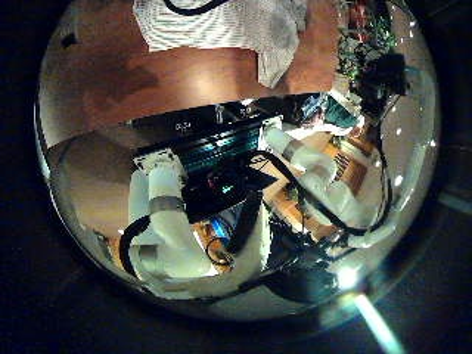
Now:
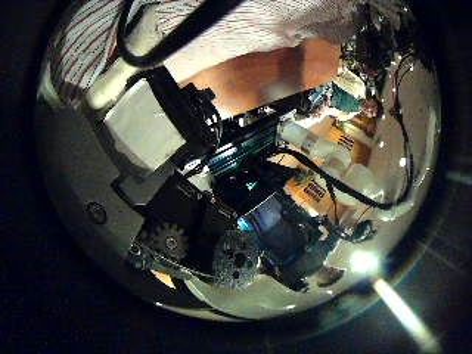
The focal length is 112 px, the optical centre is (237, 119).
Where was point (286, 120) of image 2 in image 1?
[270, 124]
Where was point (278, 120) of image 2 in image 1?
[260, 123]
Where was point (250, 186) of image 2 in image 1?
[225, 189]
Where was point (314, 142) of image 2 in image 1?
[295, 149]
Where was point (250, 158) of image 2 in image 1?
[226, 159]
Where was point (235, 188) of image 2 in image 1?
[208, 188]
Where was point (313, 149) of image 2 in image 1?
[293, 157]
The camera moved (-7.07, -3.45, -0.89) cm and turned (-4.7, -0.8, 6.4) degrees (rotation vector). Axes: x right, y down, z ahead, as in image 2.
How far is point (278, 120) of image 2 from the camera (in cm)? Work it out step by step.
Match in image 1: (260, 123)
Lens distortion: small
Without the rotation = (260, 123) rotated by (4.7, 0.8, -6.4) degrees = (261, 111)
Shift in x = 261 - 278 = -17 px
Pixels from centre = 261 - 237 = 24 px
Depth = (focal length * move right - pixels from centre * move ahead) / shift = (112 * (-7.07) - 24 * (-0.89)) / (-17) = (-791.84 - (-21.36)) / (-17) = -770.48 / (-17) = 45.3 cm
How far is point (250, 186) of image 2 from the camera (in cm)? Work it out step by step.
Match in image 1: (225, 189)
Lens distortion: too large to triangulate
Depth by eye ~ 43.4 cm
